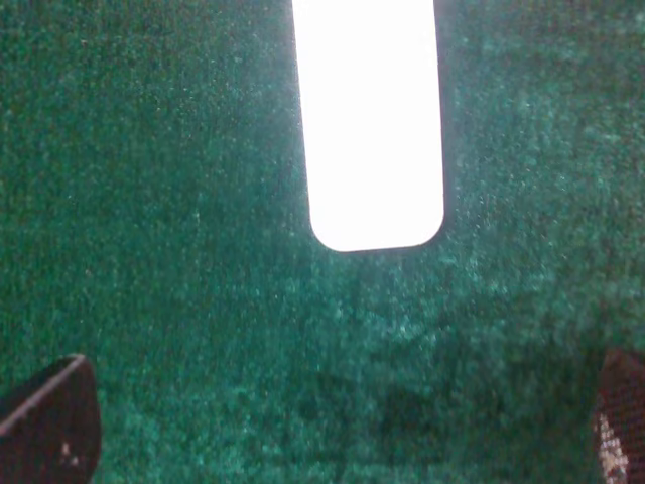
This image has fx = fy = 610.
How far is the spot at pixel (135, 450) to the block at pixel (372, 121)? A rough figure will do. It's about 20cm.
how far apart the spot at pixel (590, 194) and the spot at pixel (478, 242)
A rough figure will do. Around 6cm.
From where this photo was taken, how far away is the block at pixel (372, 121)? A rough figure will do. It's roughly 30cm from the lens.
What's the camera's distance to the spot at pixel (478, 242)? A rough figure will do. 31cm.
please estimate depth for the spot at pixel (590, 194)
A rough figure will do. Close to 31cm.
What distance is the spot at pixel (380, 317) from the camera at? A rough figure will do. It's roughly 31cm from the lens.
